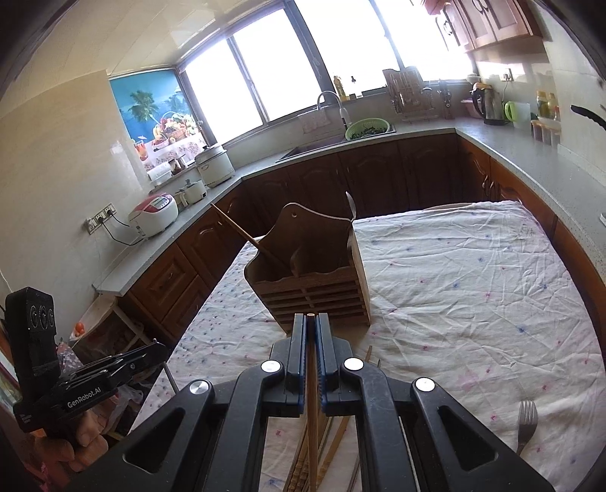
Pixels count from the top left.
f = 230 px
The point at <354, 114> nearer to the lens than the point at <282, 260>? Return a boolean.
False

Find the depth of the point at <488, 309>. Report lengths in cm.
Approximately 25.5 centimeters.

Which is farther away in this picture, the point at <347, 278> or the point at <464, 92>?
The point at <464, 92>.

